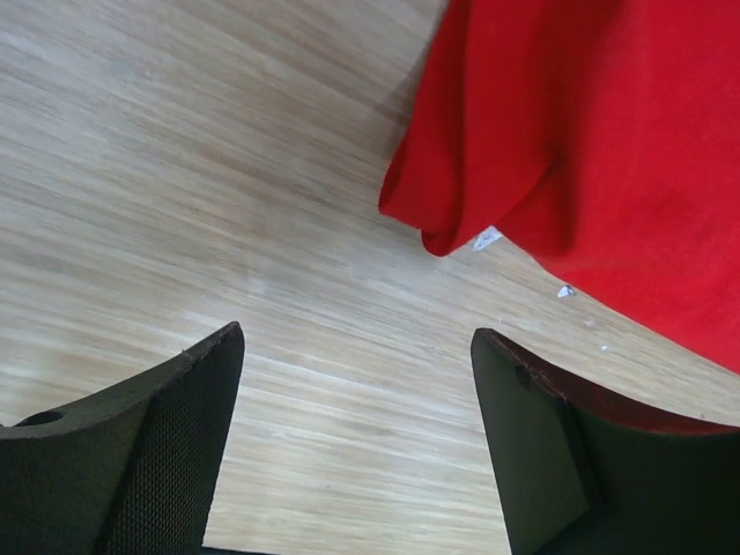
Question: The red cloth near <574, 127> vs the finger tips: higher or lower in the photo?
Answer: higher

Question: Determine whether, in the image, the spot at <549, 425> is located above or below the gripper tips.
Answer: below

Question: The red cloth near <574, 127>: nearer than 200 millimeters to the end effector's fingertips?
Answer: yep

